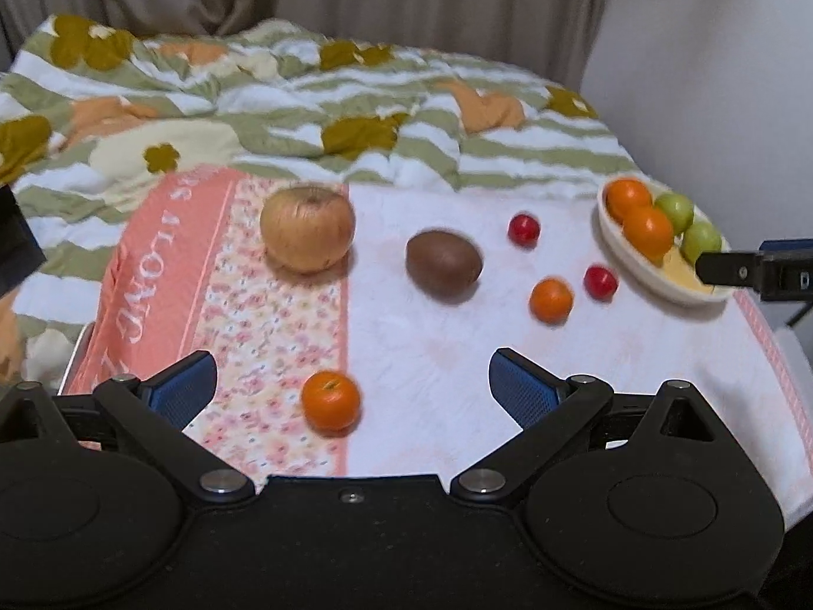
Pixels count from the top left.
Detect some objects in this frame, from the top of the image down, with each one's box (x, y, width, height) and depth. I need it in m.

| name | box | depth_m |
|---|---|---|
| white oval bowl | [596, 174, 139, 133] | 0.353 |
| green fruit | [654, 192, 41, 44] | 0.396 |
| small red fruit | [508, 213, 32, 35] | 0.384 |
| green fruit | [681, 221, 41, 46] | 0.372 |
| brown avocado | [406, 230, 77, 69] | 0.324 |
| small red fruit | [584, 264, 34, 37] | 0.345 |

